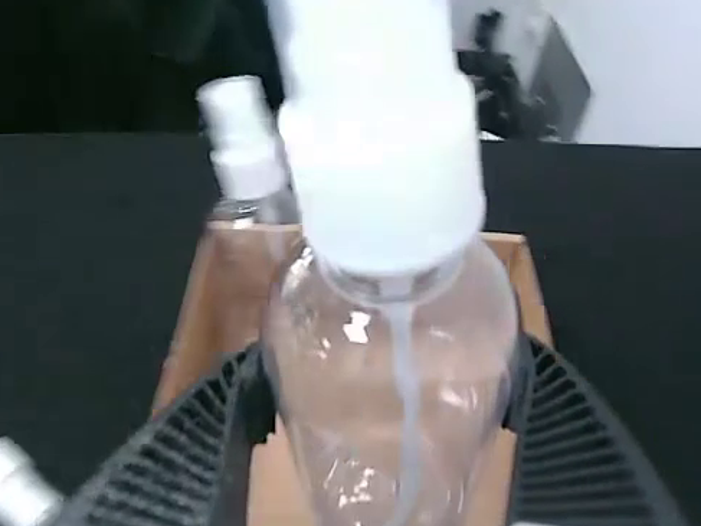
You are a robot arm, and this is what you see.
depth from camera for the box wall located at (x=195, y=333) Around 29.0 cm.
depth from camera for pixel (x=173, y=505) Around 9.0 cm.
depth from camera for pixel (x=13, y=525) Around 25.7 cm.
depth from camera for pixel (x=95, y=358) Around 32.3 cm.
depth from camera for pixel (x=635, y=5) Around 86.0 cm.
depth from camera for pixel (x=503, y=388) Around 11.2 cm.
